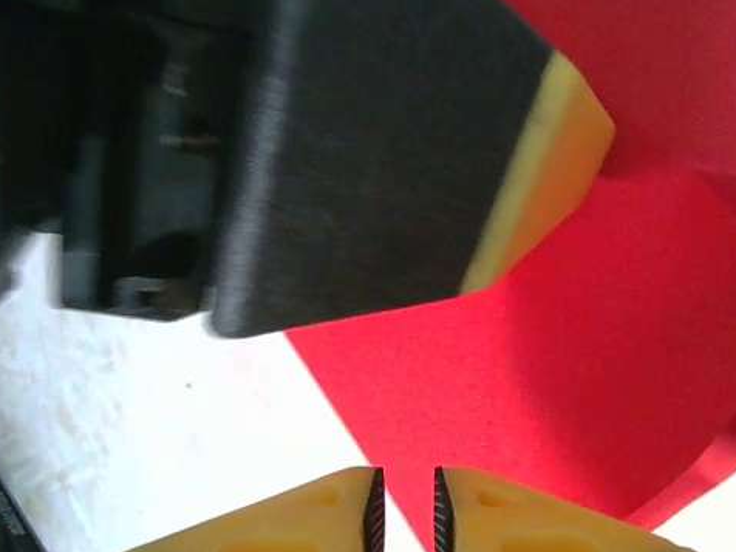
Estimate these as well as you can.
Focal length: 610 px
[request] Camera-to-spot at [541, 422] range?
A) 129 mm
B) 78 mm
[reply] A
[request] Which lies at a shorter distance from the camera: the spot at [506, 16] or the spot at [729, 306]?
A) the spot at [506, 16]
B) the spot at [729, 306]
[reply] A
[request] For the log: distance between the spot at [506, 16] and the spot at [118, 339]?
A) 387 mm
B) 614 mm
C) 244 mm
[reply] C
